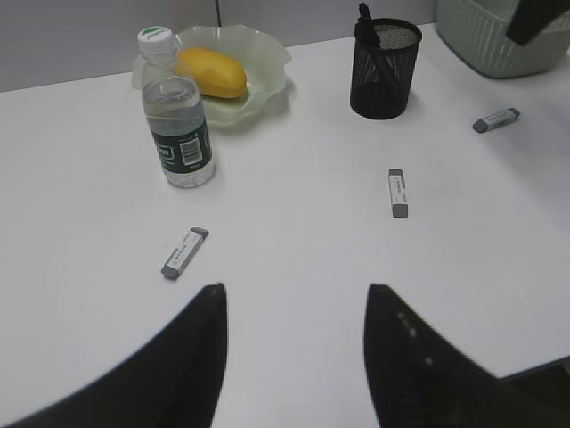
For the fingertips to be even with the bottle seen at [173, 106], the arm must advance 13 inches.
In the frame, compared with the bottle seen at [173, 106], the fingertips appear lower.
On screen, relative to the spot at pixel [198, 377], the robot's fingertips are higher.
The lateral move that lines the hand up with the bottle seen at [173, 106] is 4 inches left.
